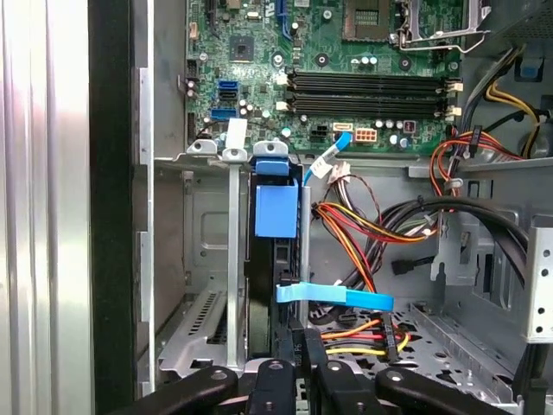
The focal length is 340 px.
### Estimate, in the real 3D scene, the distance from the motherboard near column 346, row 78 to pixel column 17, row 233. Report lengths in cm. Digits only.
34.6

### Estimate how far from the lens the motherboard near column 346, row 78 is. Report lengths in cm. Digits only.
30.0

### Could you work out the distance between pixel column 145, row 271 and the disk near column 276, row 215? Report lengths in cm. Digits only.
6.9

